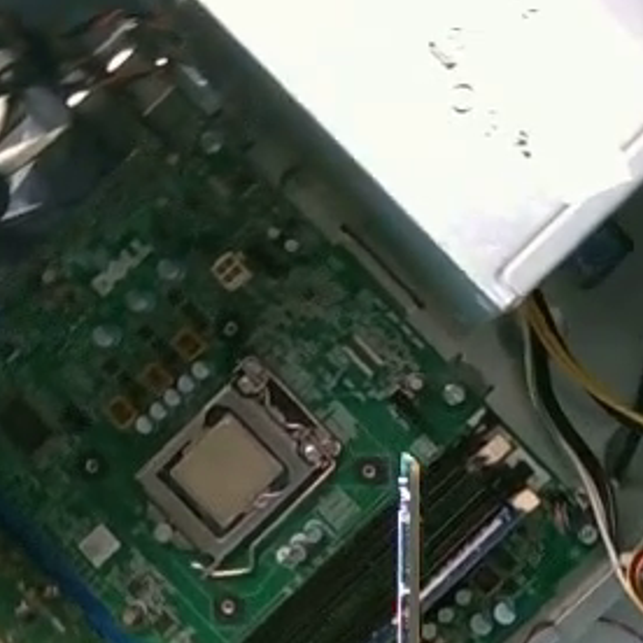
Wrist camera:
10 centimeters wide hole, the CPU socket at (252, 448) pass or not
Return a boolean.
True
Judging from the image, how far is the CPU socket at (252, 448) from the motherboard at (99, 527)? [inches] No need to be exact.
Approximately 3 inches.
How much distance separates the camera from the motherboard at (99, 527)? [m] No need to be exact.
Approximately 0.35 meters.
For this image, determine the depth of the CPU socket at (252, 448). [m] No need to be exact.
Approximately 0.34 meters.
